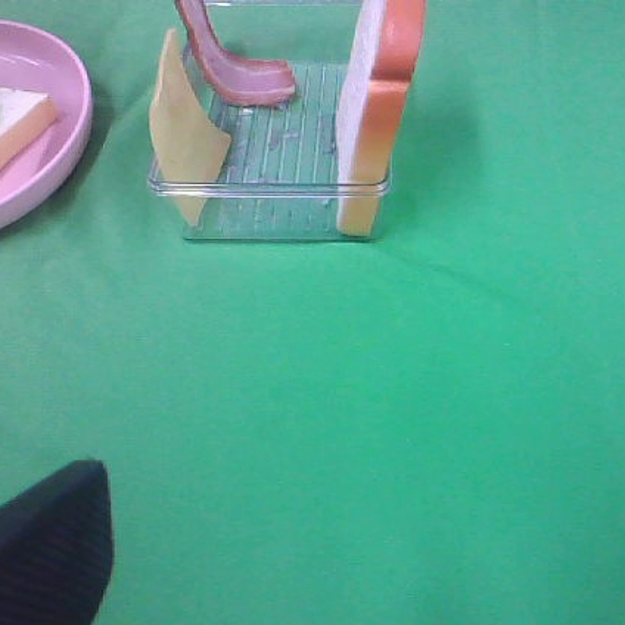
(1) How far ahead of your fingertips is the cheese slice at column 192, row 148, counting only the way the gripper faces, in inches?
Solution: Roughly 13.6 inches.
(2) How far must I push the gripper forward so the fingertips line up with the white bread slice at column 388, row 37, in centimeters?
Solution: Roughly 26.6 centimeters.
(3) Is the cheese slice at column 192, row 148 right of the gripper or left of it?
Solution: Left.
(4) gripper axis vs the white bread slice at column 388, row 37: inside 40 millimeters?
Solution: No.
